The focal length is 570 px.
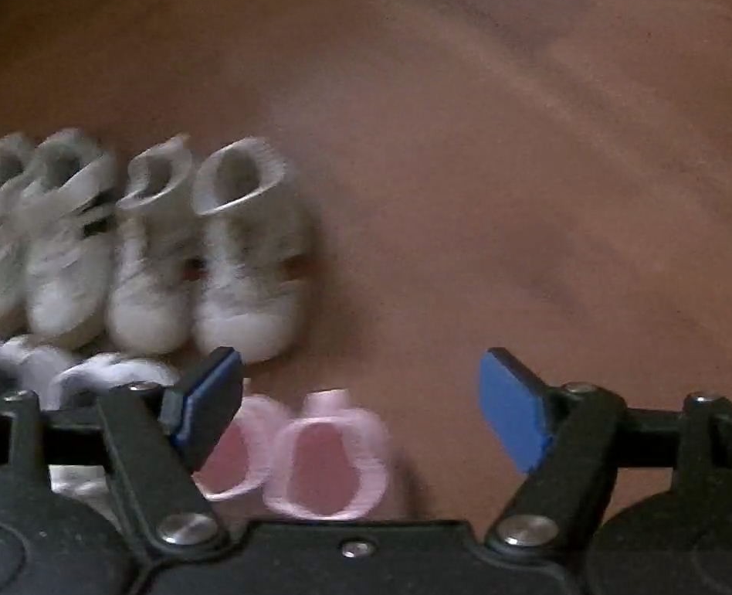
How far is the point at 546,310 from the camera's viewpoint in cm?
30.1

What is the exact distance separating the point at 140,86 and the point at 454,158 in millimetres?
255

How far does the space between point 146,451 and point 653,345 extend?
0.28m

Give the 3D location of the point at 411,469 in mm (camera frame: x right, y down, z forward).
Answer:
(22, 87, 278)

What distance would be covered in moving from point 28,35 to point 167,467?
0.59 m

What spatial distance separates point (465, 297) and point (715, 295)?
15.0cm

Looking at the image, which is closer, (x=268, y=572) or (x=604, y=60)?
(x=268, y=572)

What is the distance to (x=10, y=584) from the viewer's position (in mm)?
46

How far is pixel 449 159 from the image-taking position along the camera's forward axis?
0.34 metres

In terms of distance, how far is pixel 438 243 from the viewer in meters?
0.32

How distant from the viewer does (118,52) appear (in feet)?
1.40

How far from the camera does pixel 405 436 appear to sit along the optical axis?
0.931 ft

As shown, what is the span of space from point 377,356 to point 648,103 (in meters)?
0.24

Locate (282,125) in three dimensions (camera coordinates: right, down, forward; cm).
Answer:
(-5.6, -11.4, 36.5)

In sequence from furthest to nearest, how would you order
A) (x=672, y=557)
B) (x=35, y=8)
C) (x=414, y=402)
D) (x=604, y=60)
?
(x=35, y=8)
(x=604, y=60)
(x=414, y=402)
(x=672, y=557)

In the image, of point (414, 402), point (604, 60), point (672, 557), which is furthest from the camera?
point (604, 60)

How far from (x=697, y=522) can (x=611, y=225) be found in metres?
0.28

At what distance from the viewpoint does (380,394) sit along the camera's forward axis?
0.29 metres

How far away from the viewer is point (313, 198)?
344 mm

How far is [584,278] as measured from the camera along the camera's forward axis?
11.96 inches

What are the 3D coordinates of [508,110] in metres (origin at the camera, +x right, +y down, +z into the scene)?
(0.092, -0.119, 0.346)

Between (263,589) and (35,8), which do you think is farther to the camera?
(35,8)

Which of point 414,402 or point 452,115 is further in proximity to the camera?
point 452,115
